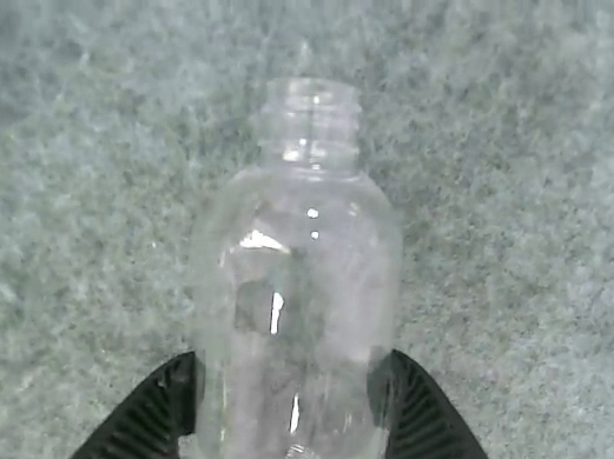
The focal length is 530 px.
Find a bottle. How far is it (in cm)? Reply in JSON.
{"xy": [296, 253], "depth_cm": 12.1}
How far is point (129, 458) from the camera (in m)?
0.091
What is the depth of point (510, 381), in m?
0.150
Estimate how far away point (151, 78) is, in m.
0.115
